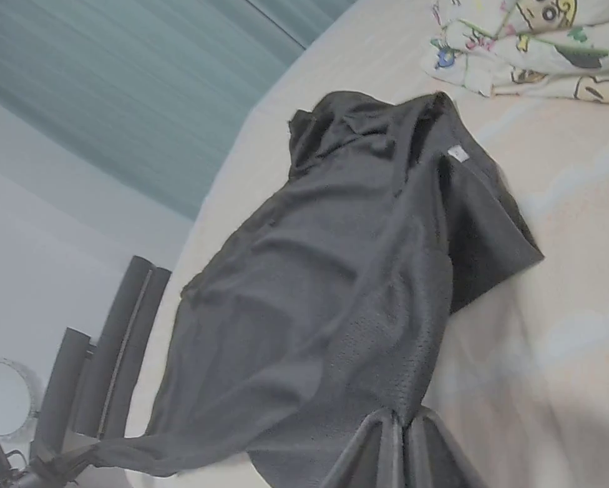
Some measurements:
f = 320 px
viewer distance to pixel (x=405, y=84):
33.0 cm
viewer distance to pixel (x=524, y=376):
10.8 cm
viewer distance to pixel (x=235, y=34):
154.4 cm
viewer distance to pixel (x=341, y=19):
102.7 cm
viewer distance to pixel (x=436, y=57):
25.7 cm
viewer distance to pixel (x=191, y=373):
43.0 cm
